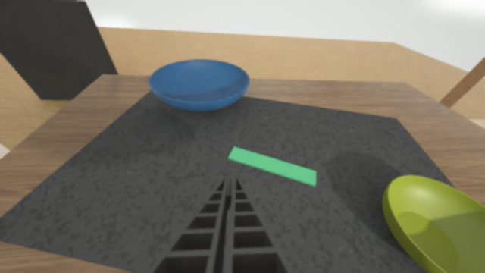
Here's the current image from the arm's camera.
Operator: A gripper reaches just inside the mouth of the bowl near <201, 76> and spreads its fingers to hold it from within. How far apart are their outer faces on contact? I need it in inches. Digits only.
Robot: 7.7
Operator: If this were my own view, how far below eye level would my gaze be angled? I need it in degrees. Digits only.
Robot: 43
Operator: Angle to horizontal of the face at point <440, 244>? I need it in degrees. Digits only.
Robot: 0
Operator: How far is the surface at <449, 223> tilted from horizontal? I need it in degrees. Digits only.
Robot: 34
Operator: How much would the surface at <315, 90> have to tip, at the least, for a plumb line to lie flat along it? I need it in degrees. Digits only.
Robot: 90
